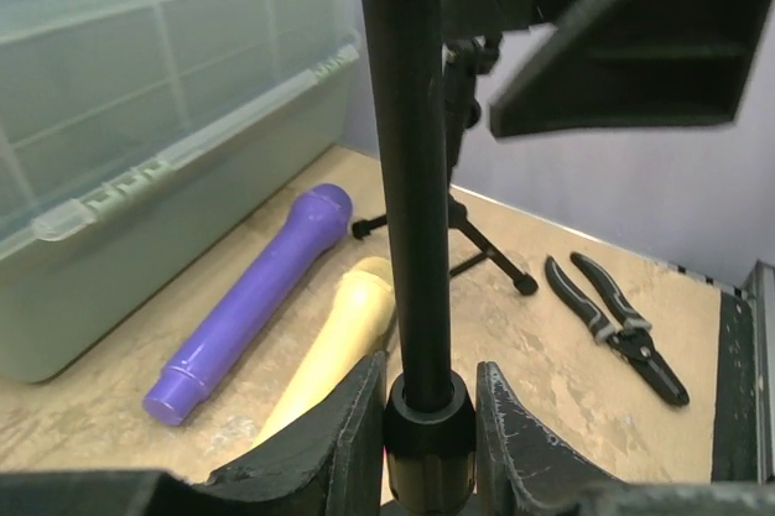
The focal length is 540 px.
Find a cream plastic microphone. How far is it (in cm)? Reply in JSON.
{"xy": [357, 323], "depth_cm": 35.3}
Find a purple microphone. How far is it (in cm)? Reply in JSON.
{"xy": [313, 229], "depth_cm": 42.0}
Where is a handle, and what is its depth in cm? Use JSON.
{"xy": [576, 301], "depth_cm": 44.9}
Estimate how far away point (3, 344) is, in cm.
28.3
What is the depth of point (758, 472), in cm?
36.2
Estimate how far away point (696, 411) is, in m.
0.395
